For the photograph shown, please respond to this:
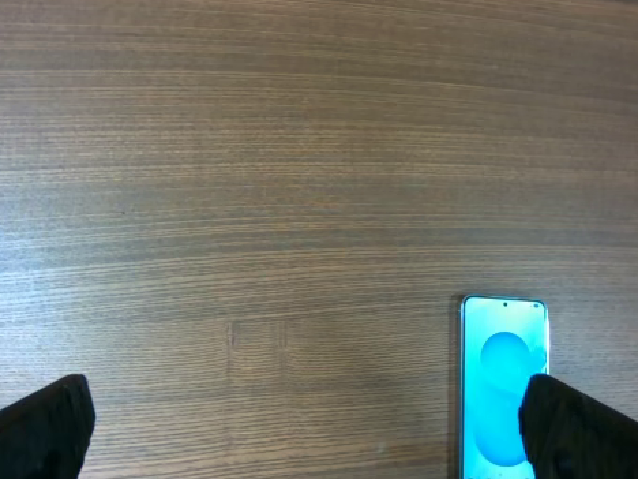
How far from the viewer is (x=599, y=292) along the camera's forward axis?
36.4 cm

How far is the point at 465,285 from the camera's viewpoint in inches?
13.49

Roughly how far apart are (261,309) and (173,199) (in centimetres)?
9.9

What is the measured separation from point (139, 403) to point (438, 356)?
0.695 ft

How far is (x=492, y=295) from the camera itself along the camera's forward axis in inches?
13.59

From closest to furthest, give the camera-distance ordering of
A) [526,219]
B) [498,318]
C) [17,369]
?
[17,369]
[498,318]
[526,219]

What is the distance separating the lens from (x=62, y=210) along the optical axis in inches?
11.67

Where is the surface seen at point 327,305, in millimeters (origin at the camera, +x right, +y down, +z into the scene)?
(6, 47, 320)

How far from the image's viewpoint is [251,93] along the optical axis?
336 mm

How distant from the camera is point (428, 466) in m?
0.314

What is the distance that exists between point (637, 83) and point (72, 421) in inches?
19.77

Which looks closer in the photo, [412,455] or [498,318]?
[412,455]

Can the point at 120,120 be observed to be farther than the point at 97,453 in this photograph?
Yes

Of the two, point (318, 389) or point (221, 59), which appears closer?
point (318, 389)

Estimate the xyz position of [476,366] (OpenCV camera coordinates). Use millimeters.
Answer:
(116, 94, 327)

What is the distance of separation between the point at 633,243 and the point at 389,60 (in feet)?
0.849

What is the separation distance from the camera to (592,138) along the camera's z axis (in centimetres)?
38.9

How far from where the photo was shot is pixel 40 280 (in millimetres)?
287

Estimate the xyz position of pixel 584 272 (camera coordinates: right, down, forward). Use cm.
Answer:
(21.8, 2.7, 36.5)

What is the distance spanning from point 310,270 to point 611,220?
0.265 meters

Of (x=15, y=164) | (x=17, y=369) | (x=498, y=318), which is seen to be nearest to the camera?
(x=17, y=369)

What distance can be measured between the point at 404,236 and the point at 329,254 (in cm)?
6.1

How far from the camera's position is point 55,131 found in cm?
30.5
